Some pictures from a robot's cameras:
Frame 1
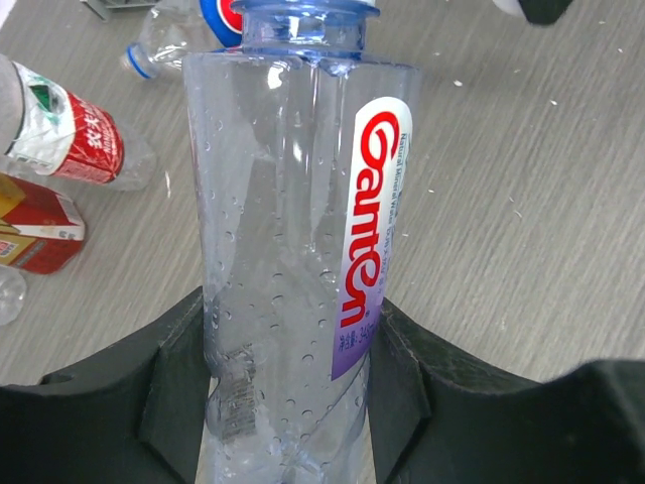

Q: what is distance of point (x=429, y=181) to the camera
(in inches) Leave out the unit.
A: 11.9
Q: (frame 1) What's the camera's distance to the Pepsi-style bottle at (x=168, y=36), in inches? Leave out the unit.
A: 13.7
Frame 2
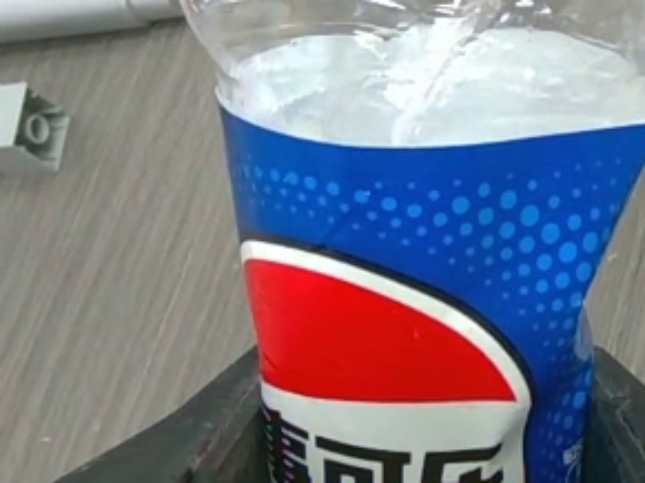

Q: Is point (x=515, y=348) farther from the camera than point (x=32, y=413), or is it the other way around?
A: point (x=32, y=413)
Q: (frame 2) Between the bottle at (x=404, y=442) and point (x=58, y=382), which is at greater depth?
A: point (x=58, y=382)
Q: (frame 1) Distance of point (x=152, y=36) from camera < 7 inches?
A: no
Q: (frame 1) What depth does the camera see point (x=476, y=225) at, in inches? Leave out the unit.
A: 11.3
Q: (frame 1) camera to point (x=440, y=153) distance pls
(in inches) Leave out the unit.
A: 12.0
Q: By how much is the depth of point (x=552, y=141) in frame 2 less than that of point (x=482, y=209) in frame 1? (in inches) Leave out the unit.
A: 7.9
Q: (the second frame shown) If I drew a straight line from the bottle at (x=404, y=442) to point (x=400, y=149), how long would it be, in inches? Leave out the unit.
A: 1.3
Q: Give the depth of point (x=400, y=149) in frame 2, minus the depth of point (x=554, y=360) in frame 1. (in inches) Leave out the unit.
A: -6.8
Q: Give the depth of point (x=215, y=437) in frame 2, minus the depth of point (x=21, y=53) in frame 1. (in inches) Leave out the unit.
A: -14.0
